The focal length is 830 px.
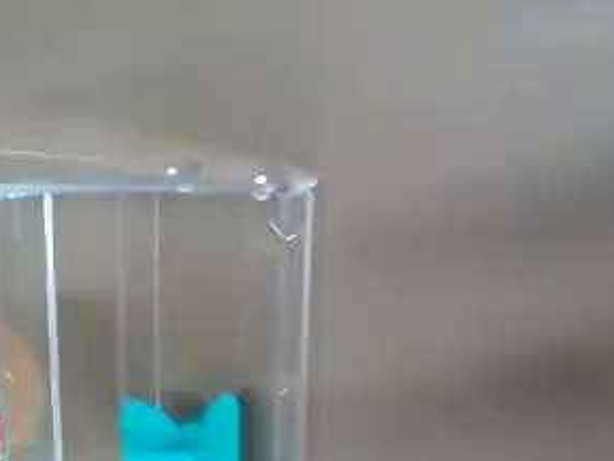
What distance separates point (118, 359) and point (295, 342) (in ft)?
0.294

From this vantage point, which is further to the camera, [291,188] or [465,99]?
[291,188]

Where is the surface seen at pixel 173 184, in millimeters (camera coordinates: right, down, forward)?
(-57, -19, 381)

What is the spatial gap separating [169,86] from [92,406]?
0.158 m

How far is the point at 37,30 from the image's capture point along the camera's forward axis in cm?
39.2

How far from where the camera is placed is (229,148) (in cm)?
37.0

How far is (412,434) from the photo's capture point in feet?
1.189

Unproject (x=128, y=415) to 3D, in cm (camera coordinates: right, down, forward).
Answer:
(-7.5, 7.9, 36.3)

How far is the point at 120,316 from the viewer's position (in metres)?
0.401

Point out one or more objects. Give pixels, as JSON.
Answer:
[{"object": "clear wall", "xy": [278, 197]}]

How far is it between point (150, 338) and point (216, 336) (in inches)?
1.31

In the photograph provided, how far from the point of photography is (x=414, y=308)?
0.353m

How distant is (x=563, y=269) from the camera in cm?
32.9

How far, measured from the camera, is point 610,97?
1.030 ft

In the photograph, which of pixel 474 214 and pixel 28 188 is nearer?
pixel 474 214

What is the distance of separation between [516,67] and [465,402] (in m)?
0.143

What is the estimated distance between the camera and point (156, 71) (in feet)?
1.235

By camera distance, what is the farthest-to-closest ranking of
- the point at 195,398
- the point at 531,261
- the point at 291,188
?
the point at 195,398, the point at 291,188, the point at 531,261
